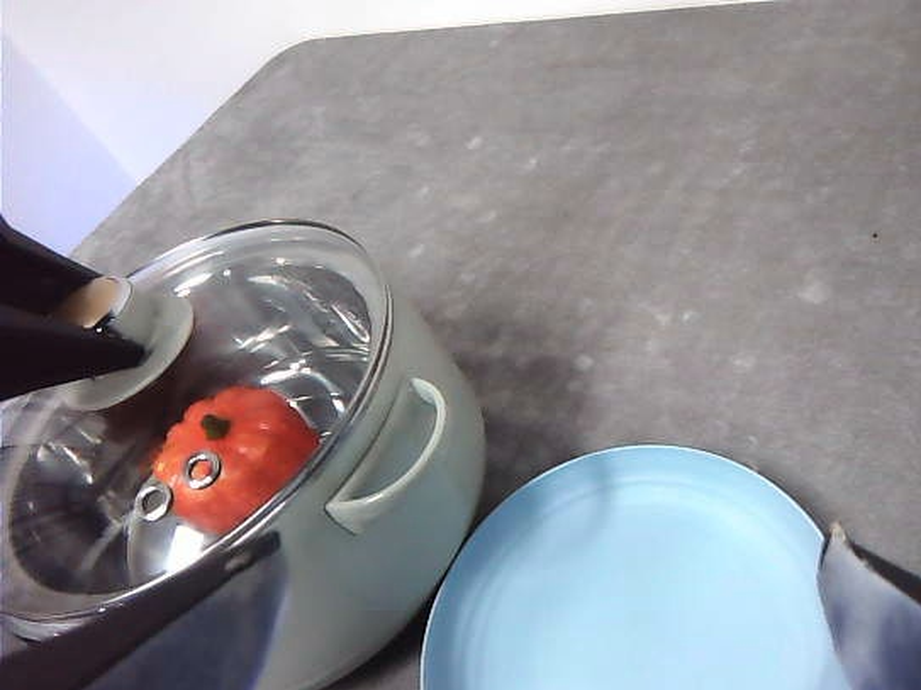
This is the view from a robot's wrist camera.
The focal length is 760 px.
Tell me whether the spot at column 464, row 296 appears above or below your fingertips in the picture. Above
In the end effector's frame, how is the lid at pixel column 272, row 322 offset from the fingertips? 172 mm left; 50 mm down; 337 mm forward
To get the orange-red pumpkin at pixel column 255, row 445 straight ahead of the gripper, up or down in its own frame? Down
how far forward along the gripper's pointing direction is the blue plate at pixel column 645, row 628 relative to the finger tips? About 190 mm
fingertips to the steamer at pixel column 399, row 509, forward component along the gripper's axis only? About 189 mm
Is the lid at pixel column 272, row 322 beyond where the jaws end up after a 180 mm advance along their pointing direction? Yes
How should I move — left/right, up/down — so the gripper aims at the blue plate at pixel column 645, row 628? 43 mm right; 162 mm down
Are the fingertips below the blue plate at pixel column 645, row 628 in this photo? No
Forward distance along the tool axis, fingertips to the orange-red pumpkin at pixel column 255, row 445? About 239 mm
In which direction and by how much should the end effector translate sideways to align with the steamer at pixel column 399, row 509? 70 mm left
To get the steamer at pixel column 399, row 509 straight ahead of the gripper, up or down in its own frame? Down
